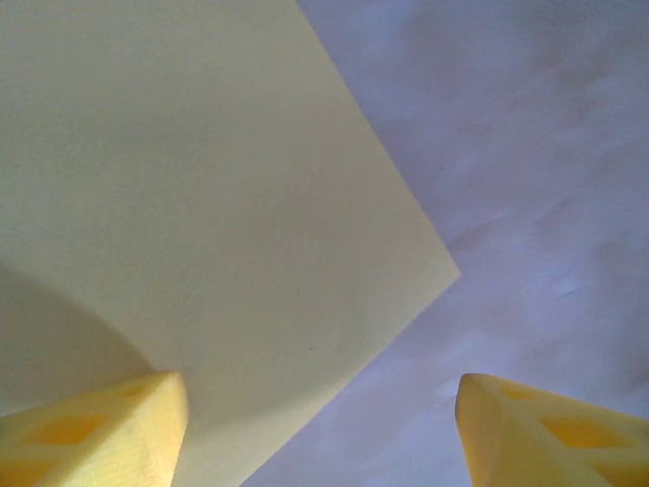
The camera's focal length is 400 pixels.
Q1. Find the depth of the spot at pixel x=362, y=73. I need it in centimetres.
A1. Approx. 9.8 cm.

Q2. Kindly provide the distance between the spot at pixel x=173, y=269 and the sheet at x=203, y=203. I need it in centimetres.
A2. Approx. 1.6 cm.

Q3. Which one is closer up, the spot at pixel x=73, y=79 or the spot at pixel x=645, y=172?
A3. The spot at pixel x=73, y=79.

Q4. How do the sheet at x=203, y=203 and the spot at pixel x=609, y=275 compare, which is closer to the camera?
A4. The sheet at x=203, y=203.

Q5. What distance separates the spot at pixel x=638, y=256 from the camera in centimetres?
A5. Approx. 14.6 cm.

